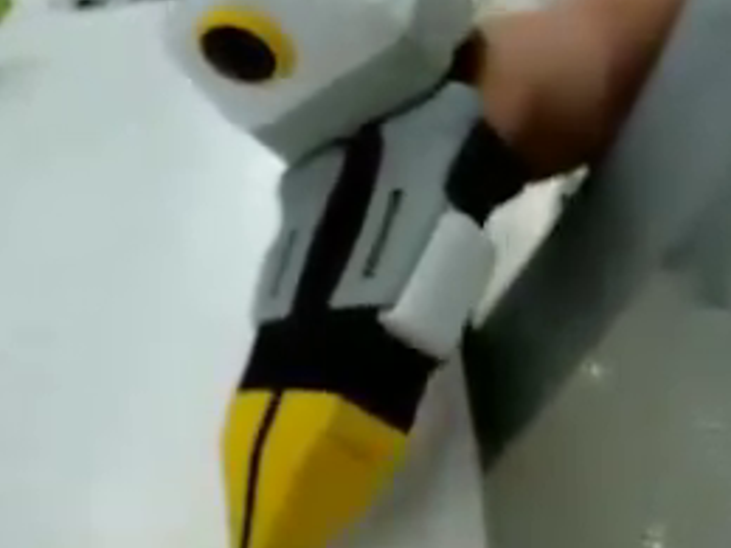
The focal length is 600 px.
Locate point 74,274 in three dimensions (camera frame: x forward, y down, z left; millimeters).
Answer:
(264, -3, 139)

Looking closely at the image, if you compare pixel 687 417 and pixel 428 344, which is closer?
pixel 428 344

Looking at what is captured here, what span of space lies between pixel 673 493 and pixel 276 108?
163 mm

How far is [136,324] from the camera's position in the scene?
23.4 centimetres

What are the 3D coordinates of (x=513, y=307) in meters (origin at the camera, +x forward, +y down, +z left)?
(0.249, 0.013, -0.063)

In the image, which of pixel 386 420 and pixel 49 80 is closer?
pixel 386 420

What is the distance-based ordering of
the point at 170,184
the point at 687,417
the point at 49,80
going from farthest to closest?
the point at 49,80 → the point at 170,184 → the point at 687,417

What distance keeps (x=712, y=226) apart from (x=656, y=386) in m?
0.055

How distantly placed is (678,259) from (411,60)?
0.112m

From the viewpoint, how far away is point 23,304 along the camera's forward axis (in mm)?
239

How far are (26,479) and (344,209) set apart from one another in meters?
0.132

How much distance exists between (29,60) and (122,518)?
0.858 m

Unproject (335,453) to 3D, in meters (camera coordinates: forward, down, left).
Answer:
(0.129, 0.040, 0.006)

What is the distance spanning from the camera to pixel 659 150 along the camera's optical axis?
19.6 cm

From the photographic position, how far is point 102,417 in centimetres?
18.7

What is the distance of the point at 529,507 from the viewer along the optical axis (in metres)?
0.209

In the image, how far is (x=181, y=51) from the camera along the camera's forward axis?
15.8 centimetres

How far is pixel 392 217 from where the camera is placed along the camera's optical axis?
146mm

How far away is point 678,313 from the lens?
0.180 meters

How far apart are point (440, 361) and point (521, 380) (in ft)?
0.358

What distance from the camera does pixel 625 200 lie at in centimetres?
20.7

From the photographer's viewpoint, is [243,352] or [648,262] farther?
[243,352]

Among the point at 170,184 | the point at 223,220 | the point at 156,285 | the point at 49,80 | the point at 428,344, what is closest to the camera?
the point at 428,344
